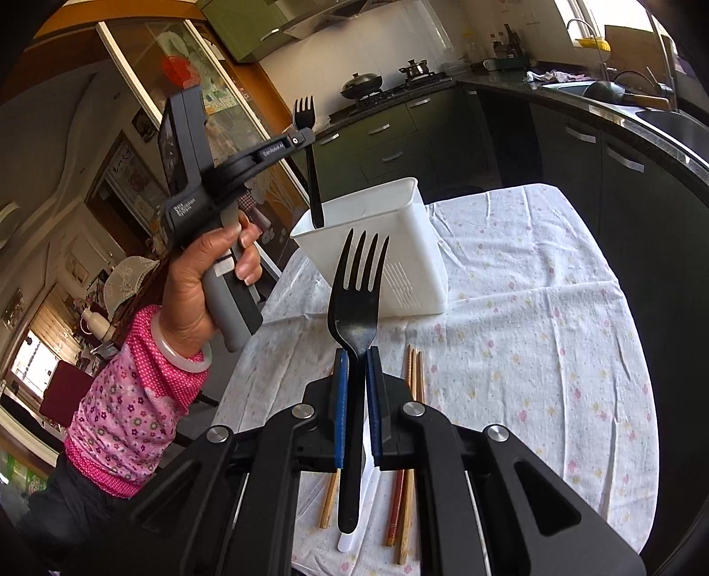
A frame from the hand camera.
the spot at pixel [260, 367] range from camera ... 41.9cm
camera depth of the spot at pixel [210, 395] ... 158.7cm
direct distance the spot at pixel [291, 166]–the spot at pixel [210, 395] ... 169.0cm
